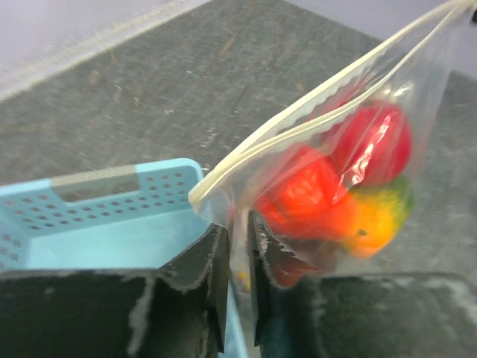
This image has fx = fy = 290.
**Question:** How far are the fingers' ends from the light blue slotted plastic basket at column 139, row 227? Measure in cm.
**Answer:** 23.0cm

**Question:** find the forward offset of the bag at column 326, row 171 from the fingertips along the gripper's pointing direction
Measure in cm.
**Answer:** 4.8cm

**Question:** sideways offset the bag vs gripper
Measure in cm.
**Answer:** Right by 5.9cm

